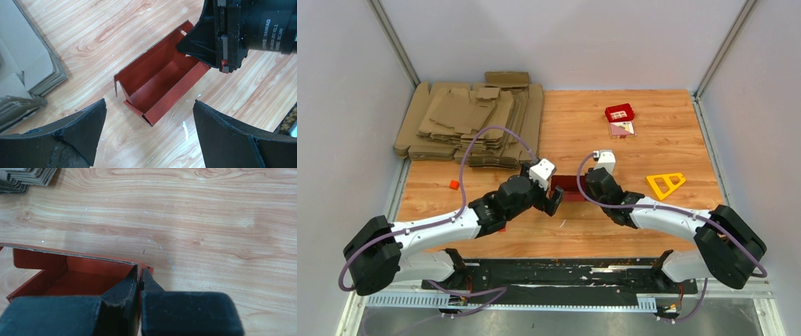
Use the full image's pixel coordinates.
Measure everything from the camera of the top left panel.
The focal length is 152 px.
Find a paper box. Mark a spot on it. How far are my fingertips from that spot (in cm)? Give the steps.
Where the fingertips would meet: pixel (149, 103), depth ≈ 14.9 cm
Paper box: pixel (157, 84), depth ≈ 28.4 cm
Forward = object depth - fingertip depth = 28.4 - 14.9 = 13.5 cm
Right of the fingertips ≈ 1.4 cm
Down from the fingertips ≈ -2.0 cm
Straight-line distance = sqrt(forward^2 + right^2 + down^2) = sqrt(13.5^2 + 1.4^2 + (-2.0)^2) = 13.7 cm
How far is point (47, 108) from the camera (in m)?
0.269
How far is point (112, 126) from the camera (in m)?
0.265
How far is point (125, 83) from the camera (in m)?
0.214
